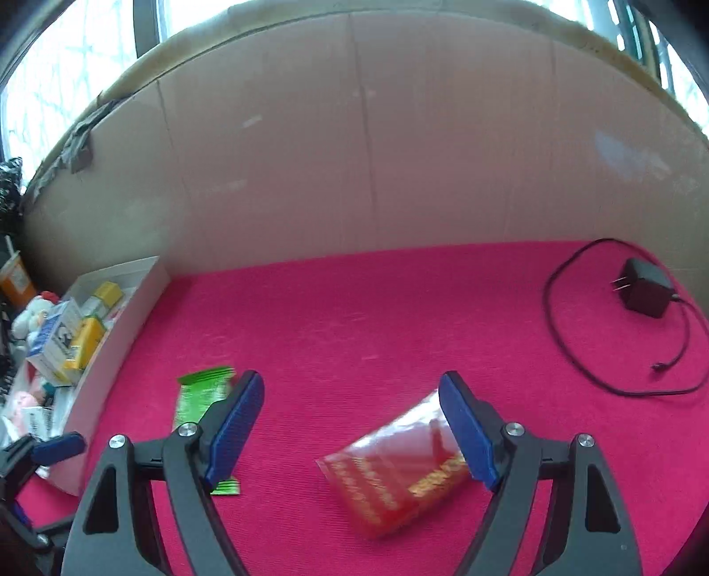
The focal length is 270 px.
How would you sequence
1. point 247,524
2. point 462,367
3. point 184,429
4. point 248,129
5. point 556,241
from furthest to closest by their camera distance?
point 556,241 > point 248,129 > point 462,367 > point 247,524 > point 184,429

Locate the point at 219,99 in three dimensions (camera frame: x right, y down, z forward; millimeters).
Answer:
(-127, -194, 187)

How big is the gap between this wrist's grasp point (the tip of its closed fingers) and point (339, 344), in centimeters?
7.2

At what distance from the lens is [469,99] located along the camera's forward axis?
0.186 meters

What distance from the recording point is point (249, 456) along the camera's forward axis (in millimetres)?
142

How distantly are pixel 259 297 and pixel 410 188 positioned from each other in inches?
7.26

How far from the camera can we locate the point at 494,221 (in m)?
0.268

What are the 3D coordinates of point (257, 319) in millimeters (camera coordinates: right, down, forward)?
(-83, 17, 233)

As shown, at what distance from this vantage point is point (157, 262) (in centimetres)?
28.3

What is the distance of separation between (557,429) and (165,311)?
0.377 metres

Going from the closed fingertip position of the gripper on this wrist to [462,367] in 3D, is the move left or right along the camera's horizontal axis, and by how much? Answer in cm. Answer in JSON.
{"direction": "right", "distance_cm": 7.4}

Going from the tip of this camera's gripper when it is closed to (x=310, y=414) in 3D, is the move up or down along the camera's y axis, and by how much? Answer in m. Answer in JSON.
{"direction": "down", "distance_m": 0.035}

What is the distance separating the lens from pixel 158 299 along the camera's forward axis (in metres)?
0.286

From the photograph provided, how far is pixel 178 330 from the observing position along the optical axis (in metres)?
0.238

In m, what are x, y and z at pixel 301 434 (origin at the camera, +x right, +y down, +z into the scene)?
(-0.030, 0.082, 0.151)

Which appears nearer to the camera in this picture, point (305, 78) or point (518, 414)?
point (518, 414)

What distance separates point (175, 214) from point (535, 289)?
394 mm

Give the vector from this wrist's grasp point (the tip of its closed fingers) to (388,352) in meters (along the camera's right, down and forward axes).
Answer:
(0.025, 0.000, 0.060)

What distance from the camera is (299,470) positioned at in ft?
0.439

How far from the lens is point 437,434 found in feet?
0.389

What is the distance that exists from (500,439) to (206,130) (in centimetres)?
32.0

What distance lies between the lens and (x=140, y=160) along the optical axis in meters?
0.218

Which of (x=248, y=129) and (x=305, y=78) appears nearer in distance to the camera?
(x=305, y=78)

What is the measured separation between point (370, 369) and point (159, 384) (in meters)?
0.184

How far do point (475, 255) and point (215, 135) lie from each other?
292 millimetres

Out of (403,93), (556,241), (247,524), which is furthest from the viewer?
(556,241)

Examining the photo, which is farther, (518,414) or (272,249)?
(272,249)
